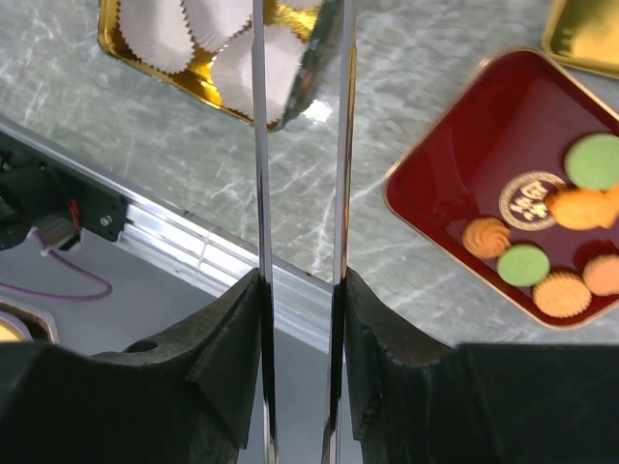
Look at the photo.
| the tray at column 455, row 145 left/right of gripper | right |
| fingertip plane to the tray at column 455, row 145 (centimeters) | 18.7 |
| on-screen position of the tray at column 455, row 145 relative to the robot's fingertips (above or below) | above |
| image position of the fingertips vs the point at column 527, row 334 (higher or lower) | higher |
